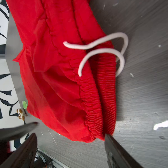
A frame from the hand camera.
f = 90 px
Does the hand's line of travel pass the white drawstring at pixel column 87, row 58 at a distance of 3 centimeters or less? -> No.
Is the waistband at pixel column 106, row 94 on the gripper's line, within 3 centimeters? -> No.
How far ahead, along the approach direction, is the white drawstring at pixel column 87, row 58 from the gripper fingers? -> 8.0 centimeters.
